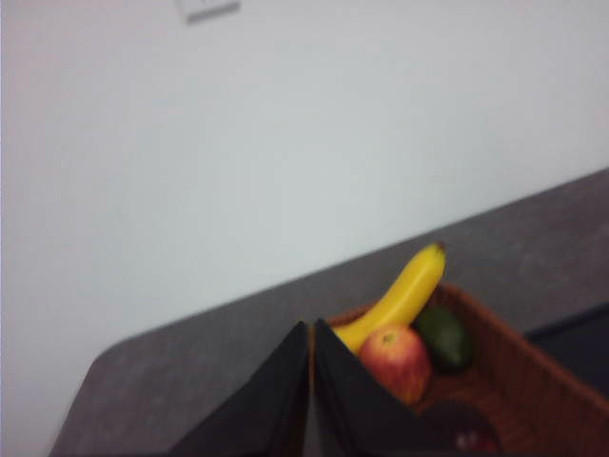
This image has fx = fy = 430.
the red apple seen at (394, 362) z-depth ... 0.405 meters
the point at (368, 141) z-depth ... 0.753 meters
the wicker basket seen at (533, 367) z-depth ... 0.371 meters
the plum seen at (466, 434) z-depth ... 0.317 meters
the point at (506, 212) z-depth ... 0.813 meters
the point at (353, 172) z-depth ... 0.762 meters
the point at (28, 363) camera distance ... 0.715 meters
